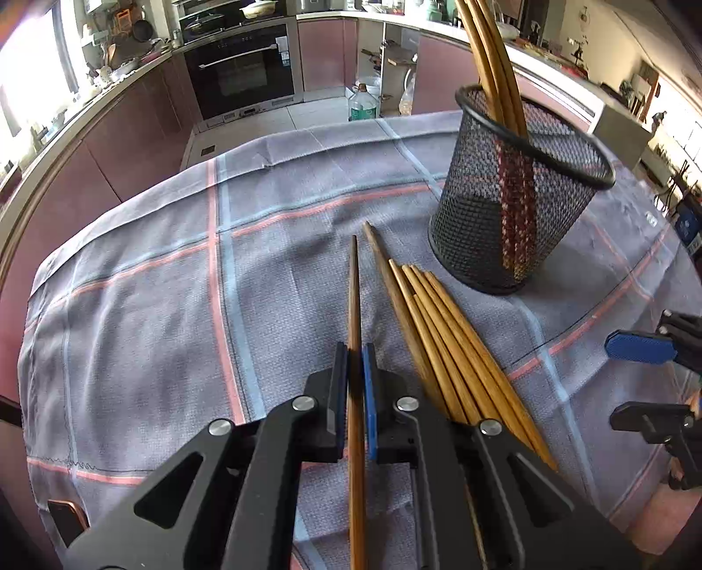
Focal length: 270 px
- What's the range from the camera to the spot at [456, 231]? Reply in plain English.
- 14.0 cm, roughly.
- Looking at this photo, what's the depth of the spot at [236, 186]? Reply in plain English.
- The depth is 19.5 cm.
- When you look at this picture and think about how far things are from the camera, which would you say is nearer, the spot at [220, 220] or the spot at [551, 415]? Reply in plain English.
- Should be the spot at [551, 415].
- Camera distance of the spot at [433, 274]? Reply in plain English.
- 15.5 cm.
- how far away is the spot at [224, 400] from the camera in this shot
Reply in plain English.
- Somewhere near 11.9 cm.
